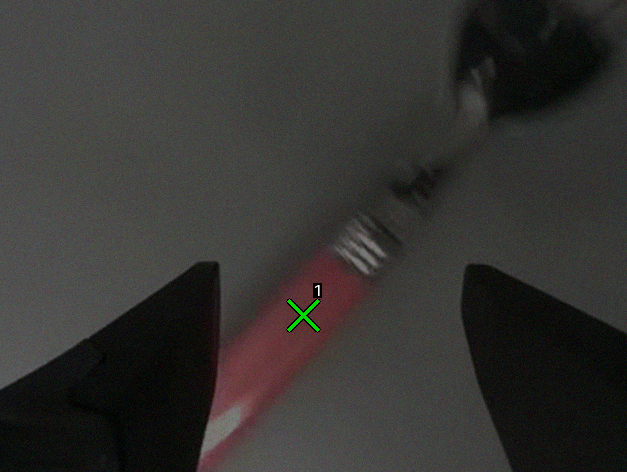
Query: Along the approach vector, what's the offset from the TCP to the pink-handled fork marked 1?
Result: 1.0 cm
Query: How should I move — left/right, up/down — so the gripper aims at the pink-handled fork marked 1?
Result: left: 0.7 cm, down: 1.2 cm
